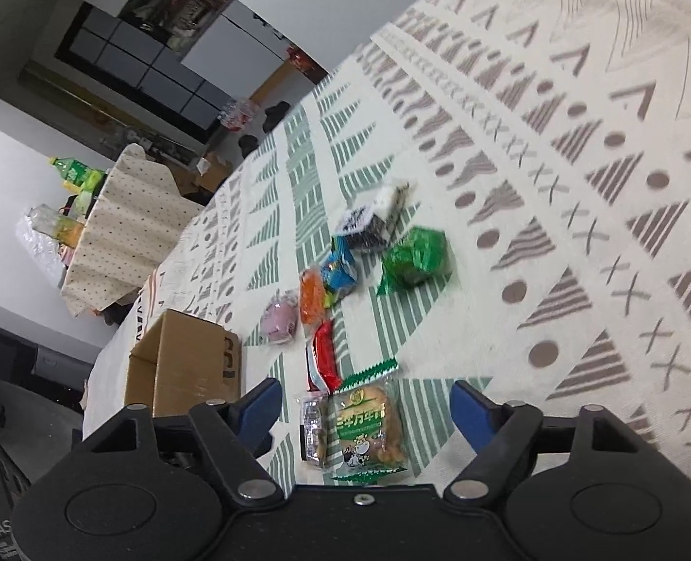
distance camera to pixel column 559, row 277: 19 cm.
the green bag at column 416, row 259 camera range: 24 cm.
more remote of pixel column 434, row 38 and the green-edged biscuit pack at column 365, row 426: Pixel column 434, row 38.
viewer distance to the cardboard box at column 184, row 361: 34 cm.
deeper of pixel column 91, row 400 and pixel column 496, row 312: Pixel column 91, row 400.
